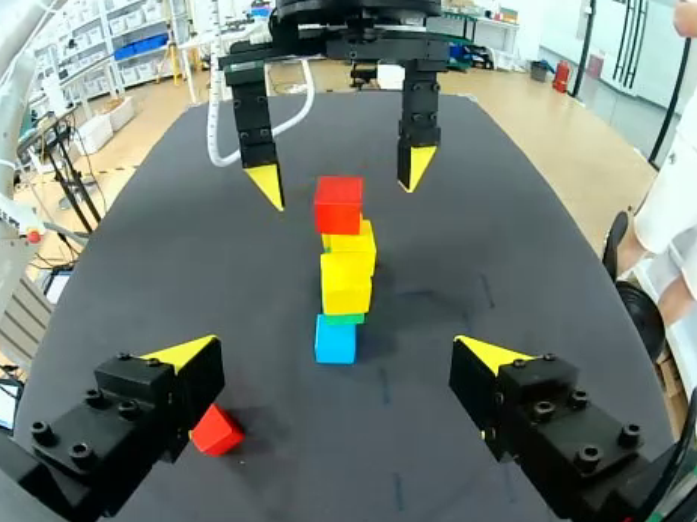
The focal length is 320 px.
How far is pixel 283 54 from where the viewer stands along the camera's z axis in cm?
14.6

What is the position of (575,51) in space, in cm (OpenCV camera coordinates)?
(310.6, -271.6, 275.3)

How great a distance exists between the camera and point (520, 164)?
452 mm

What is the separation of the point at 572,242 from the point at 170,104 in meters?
3.463

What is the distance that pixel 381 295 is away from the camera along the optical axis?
0.972 ft

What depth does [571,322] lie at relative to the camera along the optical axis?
0.264m

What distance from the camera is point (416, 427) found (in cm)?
21.4

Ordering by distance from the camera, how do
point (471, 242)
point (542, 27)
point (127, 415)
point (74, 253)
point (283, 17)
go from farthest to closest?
point (542, 27)
point (74, 253)
point (471, 242)
point (283, 17)
point (127, 415)

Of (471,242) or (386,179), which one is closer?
(471,242)

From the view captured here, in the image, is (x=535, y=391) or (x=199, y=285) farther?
(x=199, y=285)

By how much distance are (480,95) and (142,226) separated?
326.5 cm

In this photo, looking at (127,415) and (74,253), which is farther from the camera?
(74,253)

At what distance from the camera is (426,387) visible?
236mm

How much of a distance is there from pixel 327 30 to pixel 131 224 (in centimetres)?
36.9

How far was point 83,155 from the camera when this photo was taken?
203.9 centimetres

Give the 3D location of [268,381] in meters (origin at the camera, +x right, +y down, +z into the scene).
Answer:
(-0.064, 0.098, 0.240)

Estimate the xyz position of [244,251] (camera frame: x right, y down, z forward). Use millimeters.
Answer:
(-111, -8, 330)

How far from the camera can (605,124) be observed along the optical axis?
2.566 metres

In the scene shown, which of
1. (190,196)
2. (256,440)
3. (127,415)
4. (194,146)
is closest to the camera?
(127,415)

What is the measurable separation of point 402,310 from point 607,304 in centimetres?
24.5

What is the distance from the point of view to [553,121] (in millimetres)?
2407

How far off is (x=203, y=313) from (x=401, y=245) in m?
0.212

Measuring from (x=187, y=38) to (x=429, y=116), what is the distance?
173.85 inches
